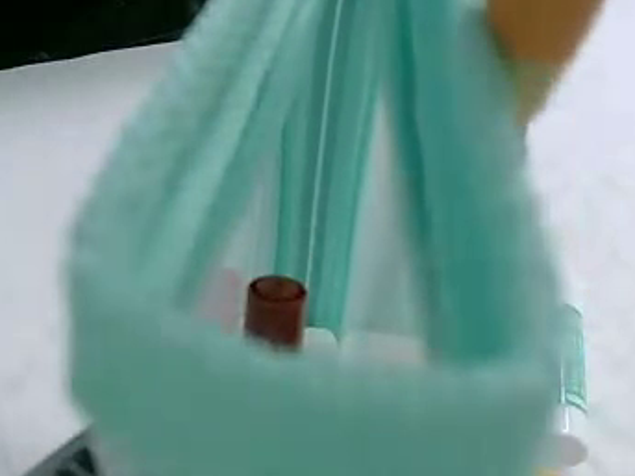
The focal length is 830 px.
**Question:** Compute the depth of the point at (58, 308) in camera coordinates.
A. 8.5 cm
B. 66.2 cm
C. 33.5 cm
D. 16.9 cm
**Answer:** C.

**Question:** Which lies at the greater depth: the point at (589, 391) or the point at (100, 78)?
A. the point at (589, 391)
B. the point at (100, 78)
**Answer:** B.

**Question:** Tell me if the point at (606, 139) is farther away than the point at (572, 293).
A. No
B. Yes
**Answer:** B.

